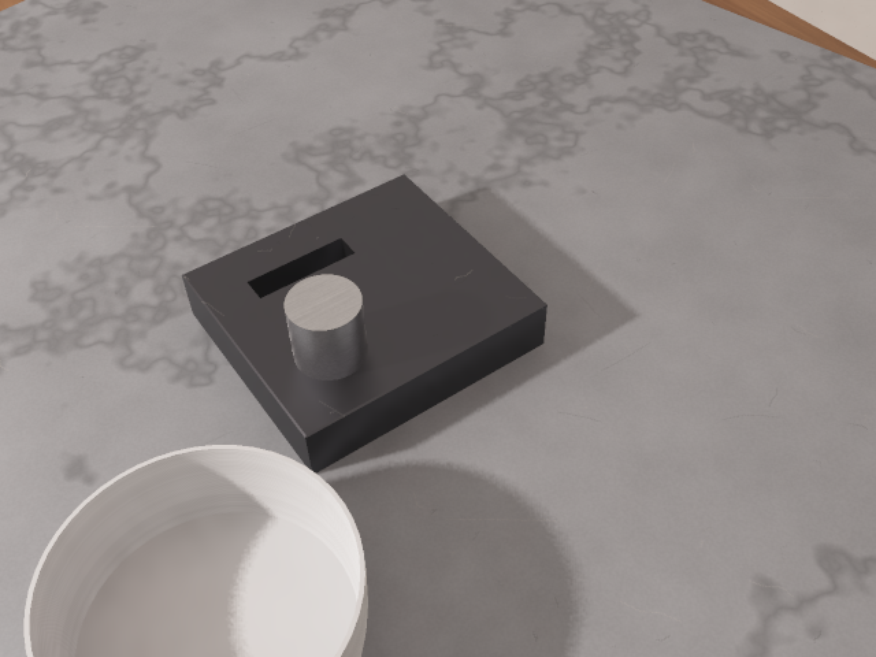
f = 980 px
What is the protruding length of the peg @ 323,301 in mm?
20
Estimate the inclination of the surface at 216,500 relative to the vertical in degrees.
9
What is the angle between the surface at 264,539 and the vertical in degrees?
90
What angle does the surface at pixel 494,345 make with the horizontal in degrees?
90
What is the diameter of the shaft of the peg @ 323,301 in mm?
20
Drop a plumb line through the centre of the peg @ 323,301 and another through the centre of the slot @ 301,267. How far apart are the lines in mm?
35
